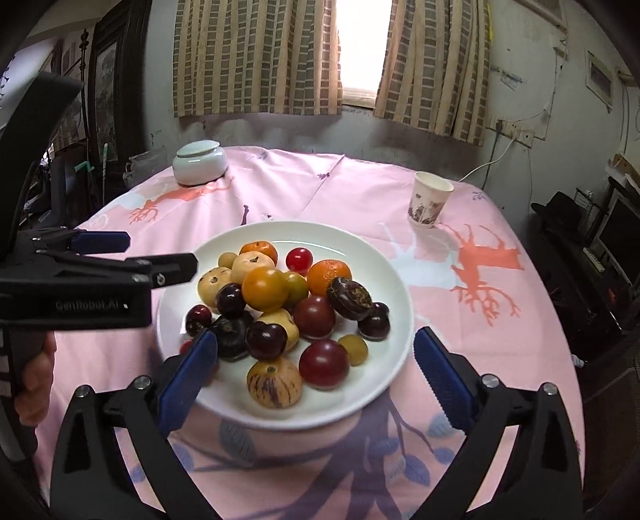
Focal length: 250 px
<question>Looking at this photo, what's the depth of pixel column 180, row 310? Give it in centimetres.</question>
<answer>22.5 centimetres.</answer>
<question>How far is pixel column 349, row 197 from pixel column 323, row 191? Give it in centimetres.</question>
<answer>5.5 centimetres.</answer>
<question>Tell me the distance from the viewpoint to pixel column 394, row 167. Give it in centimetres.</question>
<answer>60.2 centimetres.</answer>
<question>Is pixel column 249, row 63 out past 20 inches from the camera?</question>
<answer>Yep.</answer>
